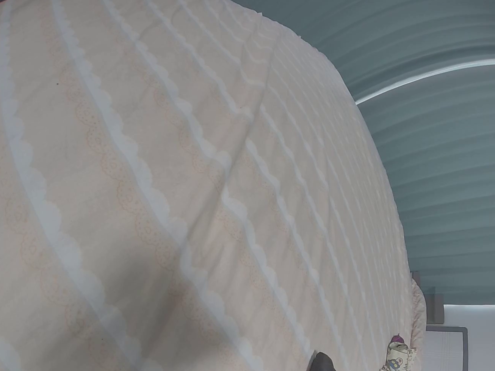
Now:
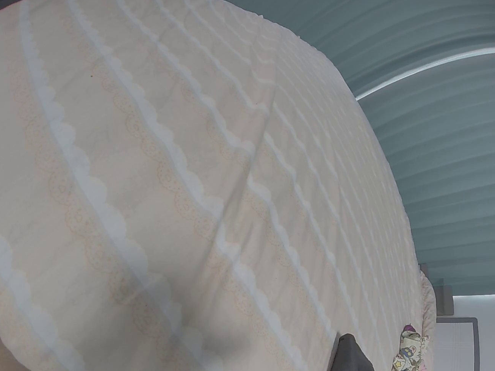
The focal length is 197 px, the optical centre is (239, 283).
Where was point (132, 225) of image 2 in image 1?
[87, 254]
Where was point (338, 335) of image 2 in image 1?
[314, 355]
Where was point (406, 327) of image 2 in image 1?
[394, 338]
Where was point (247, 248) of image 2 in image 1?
[216, 272]
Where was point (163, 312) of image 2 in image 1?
[120, 345]
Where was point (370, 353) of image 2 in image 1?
[353, 368]
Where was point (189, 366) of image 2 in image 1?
out of view
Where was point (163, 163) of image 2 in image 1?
[124, 181]
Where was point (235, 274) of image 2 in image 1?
[201, 302]
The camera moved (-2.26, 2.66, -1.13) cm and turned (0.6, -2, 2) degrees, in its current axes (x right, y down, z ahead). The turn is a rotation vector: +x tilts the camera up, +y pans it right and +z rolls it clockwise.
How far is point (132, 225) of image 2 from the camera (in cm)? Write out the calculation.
Match in image 1: (87, 254)
Lens distortion: too large to triangulate
Estimated depth ≈ 12.7 cm
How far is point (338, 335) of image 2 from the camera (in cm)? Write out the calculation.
Match in image 1: (314, 355)
Lens distortion: too large to triangulate
Estimated depth ≈ 28.6 cm
